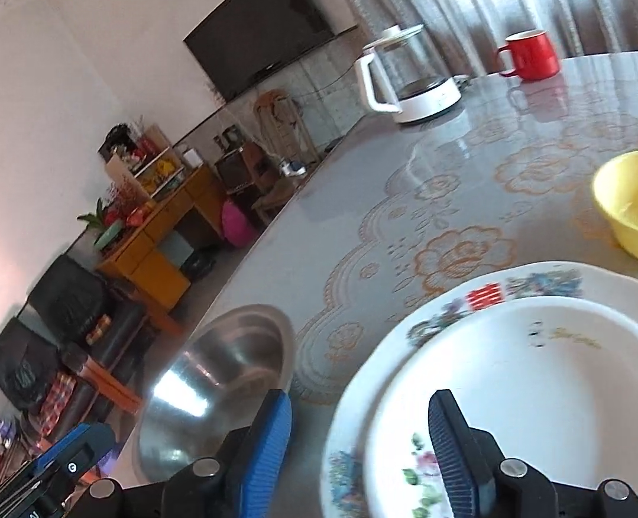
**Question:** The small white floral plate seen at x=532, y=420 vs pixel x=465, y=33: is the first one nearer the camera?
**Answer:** yes

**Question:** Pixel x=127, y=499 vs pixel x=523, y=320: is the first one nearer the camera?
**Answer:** yes

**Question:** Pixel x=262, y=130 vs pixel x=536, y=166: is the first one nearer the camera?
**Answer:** no

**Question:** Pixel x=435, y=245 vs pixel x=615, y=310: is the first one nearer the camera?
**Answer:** no

